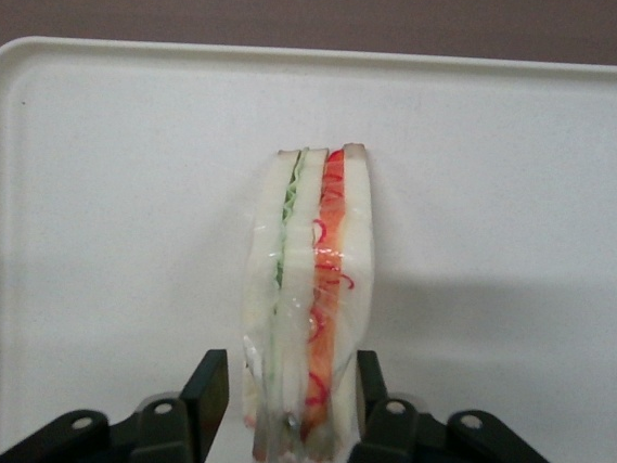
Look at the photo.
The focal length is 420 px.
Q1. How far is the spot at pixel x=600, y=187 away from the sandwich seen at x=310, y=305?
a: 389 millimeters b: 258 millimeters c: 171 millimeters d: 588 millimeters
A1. c

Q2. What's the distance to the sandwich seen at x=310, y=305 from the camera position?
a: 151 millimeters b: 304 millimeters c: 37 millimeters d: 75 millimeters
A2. a

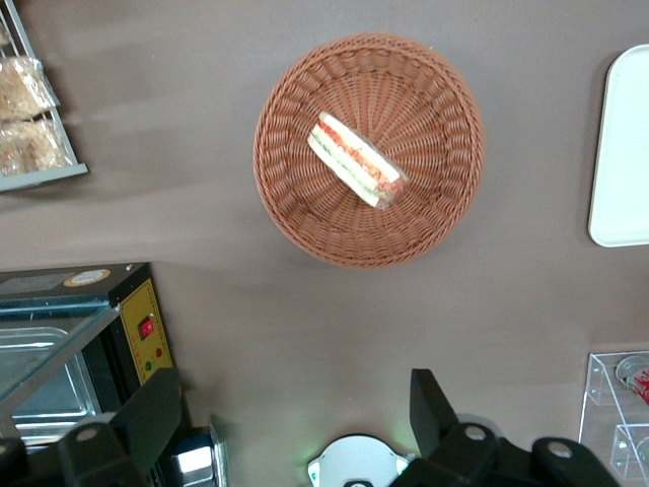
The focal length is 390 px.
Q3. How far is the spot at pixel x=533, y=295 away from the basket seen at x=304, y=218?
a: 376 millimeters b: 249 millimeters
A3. a

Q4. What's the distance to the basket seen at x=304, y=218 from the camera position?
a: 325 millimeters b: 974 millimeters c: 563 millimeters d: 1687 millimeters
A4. c

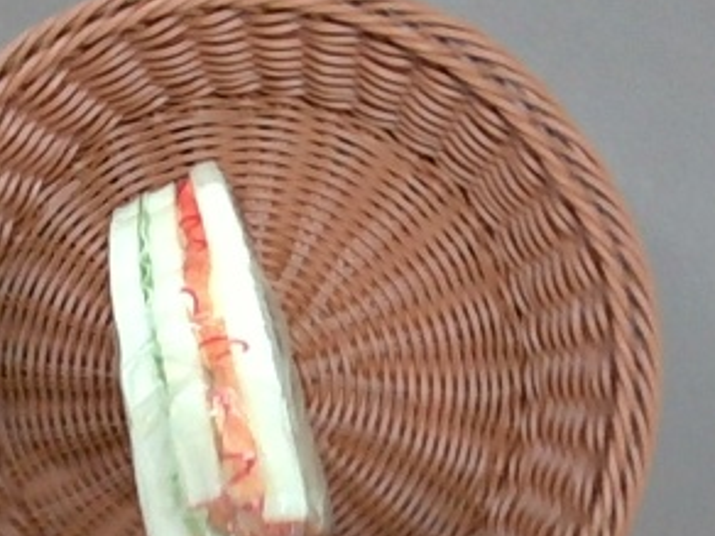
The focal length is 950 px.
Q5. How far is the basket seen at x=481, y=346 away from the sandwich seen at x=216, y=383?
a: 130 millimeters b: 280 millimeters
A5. a

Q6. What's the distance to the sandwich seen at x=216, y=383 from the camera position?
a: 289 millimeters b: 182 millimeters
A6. a

